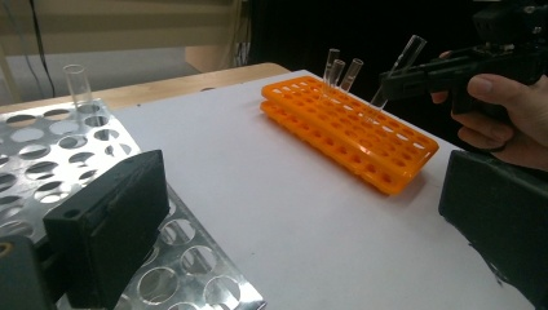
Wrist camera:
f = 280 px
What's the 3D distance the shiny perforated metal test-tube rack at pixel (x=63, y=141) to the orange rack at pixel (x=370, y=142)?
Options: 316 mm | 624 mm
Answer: 316 mm
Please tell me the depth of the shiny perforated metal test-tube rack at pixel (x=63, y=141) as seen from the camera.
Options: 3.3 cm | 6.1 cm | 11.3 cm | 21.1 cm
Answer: 21.1 cm
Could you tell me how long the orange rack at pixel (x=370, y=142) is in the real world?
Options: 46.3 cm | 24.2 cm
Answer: 24.2 cm
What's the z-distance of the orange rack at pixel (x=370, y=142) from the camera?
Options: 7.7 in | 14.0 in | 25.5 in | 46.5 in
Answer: 14.0 in
